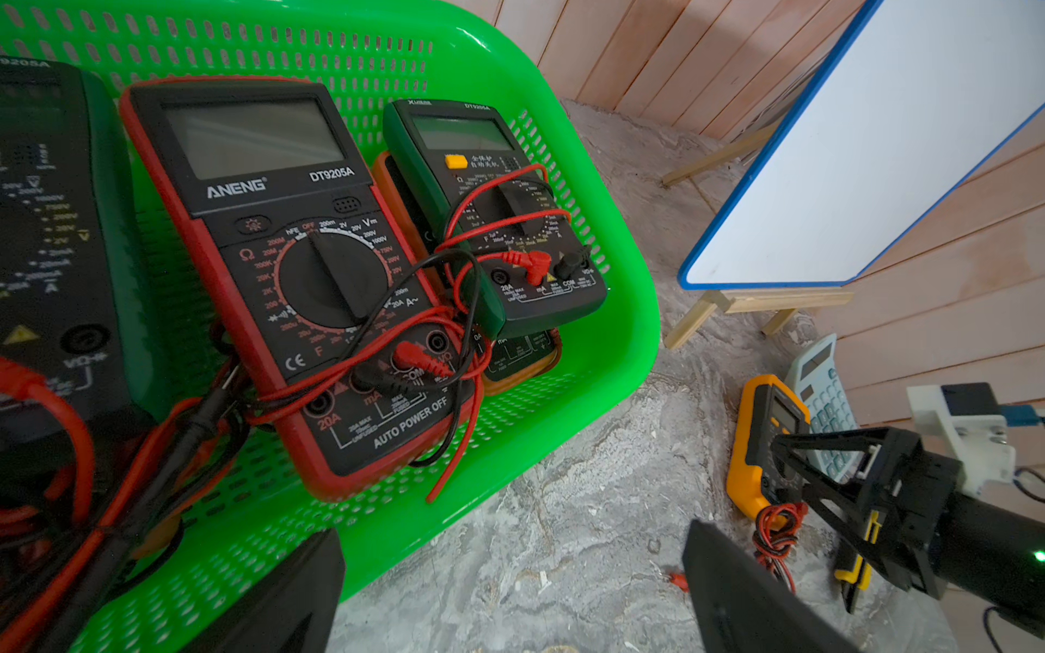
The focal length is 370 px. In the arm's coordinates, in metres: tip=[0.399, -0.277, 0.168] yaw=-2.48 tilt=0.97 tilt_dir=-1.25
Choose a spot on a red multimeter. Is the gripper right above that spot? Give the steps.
Red multimeter: pixel (299, 250)
Going straight down, the gripper lands at: (451, 530)
Error right in the image ~ -0.074 m
Error up in the image ~ 0.104 m
Image right, in the arm's axes = (cos(yaw), sin(yaw)) = (cos(-2.48), sin(-2.48)) = (-0.789, -0.614)
Image up, in the arm's axes = (-sin(yaw), cos(yaw)) = (0.614, -0.789)
Move = error right * image right + error up * image up = -0.074 * (-0.789, -0.614) + 0.104 * (0.614, -0.789) = (0.122, -0.037) m
Goal = tip + move = (0.399, -0.277) + (0.122, -0.037) = (0.521, -0.314) m
Length of the move = sqrt(0.122**2 + (-0.037)**2) = 0.127 m
Lined up (within 0.02 m)? 0.127 >= 0.02, so no
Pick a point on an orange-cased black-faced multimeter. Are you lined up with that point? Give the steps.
Orange-cased black-faced multimeter: pixel (774, 413)
Going straight down, the gripper lands at: (451, 530)
Error right in the image ~ 0.348 m
Error up in the image ~ 0.087 m
Image right, in the arm's axes = (cos(yaw), sin(yaw)) = (cos(-2.48), sin(-2.48)) = (-0.789, -0.614)
Image up, in the arm's axes = (-sin(yaw), cos(yaw)) = (0.614, -0.789)
Move = error right * image right + error up * image up = 0.348 * (-0.789, -0.614) + 0.087 * (0.614, -0.789) = (-0.221, -0.282) m
Goal = tip + move = (0.399, -0.277) + (-0.221, -0.282) = (0.178, -0.559) m
Length of the move = sqrt((-0.221)**2 + (-0.282)**2) = 0.358 m
Lined up (within 0.02 m)? 0.358 >= 0.02, so no
